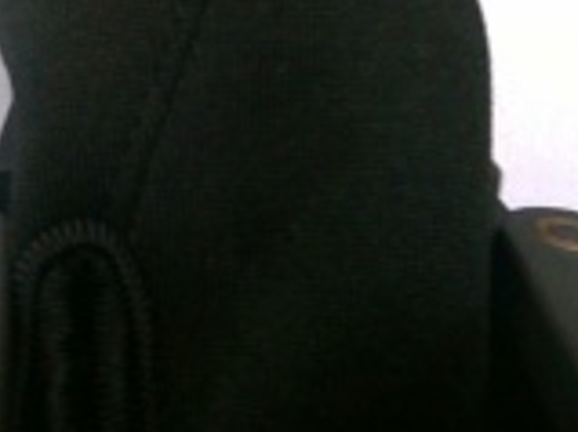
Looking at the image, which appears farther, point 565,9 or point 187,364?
point 565,9

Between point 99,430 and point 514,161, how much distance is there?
0.080m

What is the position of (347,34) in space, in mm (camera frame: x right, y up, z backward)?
(5, 17, -72)

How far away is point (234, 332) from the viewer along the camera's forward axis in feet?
0.232

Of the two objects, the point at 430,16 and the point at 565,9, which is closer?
the point at 430,16

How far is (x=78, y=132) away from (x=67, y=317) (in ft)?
0.056

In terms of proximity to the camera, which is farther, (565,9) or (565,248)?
(565,9)

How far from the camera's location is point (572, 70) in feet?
0.423

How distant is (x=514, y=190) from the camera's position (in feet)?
0.407

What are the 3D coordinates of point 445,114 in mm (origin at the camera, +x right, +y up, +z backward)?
(14, 9, -74)

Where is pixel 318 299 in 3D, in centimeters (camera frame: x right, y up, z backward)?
(0.2, -0.7, -7.0)

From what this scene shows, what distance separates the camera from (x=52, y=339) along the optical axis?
6.9 centimetres

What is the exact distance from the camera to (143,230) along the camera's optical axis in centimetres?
7.1

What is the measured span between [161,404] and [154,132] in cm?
2.4

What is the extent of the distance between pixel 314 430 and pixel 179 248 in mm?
19

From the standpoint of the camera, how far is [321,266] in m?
0.071

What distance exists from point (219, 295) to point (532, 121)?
0.073m

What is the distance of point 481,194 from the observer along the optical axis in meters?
0.074

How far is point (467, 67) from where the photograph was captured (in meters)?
0.075

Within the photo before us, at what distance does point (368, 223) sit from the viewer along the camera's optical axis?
0.234ft
